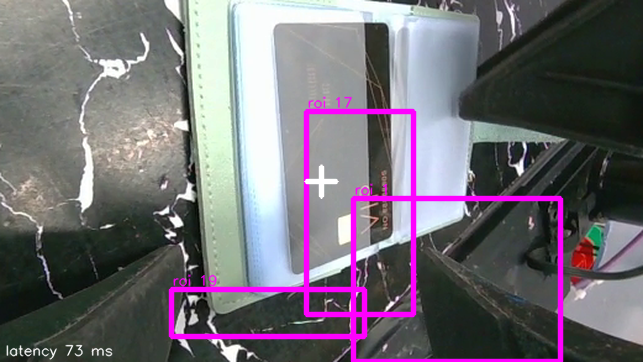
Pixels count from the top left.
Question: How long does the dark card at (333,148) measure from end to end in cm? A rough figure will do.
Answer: 8 cm

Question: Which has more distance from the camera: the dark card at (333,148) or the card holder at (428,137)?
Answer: The card holder

